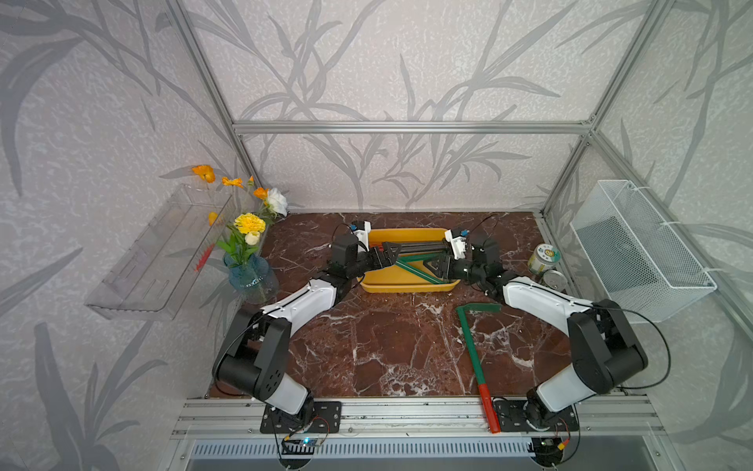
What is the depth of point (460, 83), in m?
0.881
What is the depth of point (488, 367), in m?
0.835
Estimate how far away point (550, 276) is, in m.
0.964
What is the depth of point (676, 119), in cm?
70.3
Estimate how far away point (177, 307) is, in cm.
60.4
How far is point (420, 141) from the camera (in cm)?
102.9
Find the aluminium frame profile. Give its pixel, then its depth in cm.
(732, 297), 56.3 cm
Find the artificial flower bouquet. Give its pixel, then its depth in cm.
(250, 222), 77.2 cm
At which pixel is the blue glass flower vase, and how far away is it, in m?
(252, 279), 0.881 m
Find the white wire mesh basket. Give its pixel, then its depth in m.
(657, 284), 0.608 m
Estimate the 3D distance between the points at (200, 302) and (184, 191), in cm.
32.4
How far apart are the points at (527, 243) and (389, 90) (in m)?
0.754
